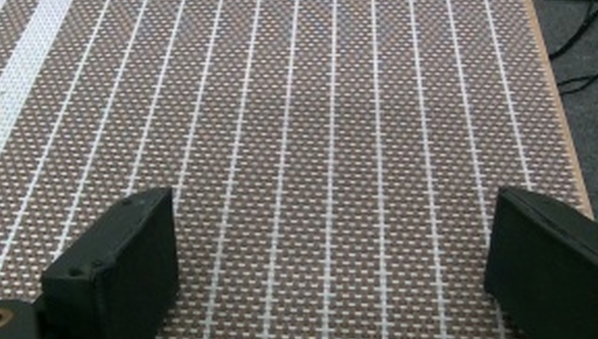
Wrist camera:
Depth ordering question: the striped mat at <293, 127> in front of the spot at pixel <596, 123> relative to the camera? Yes
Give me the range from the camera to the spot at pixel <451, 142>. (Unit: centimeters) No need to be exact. 12
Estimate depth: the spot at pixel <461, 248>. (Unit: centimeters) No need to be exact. 11
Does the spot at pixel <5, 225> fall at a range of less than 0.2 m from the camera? Yes
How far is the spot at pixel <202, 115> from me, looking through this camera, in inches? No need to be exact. 5
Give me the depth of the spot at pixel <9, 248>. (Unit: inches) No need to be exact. 4
